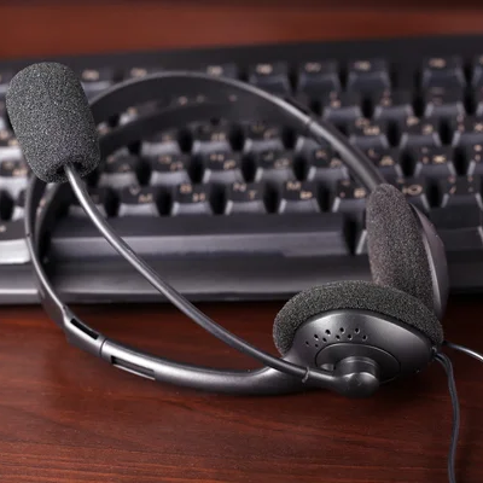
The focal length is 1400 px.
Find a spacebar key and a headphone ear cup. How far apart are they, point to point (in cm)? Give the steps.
Spacebar key: pixel (205, 236), depth ≈ 50.1 cm
Headphone ear cup: pixel (351, 302), depth ≈ 42.9 cm
Difference across the image ≈ 5.1 cm
Depth difference = 50.1 - 42.9 = 7.2 cm
Straight-line distance = √(difference across the image² + depth difference²) = √(5.1² + 7.2²) = 8.8 cm
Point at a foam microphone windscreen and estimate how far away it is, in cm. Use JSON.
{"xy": [52, 121], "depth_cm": 45.2}
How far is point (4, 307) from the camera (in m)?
0.513
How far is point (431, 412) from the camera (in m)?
0.454
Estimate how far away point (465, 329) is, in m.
0.482
